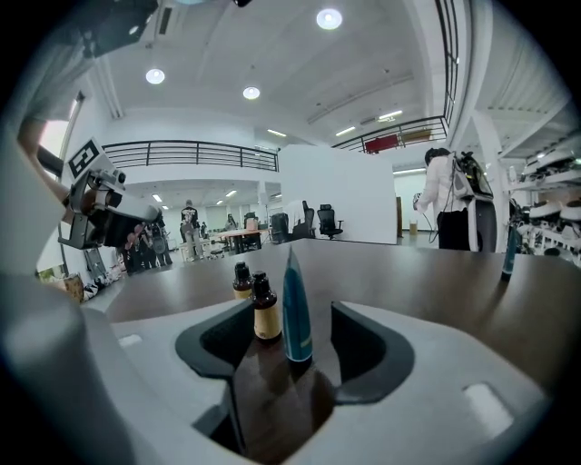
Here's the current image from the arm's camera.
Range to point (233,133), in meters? 4.150 m
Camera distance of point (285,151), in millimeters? 4578 mm
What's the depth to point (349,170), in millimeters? 3189 mm
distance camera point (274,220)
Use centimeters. 455.4 cm
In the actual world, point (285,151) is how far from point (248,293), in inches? 214.0 in
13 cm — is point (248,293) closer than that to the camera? no
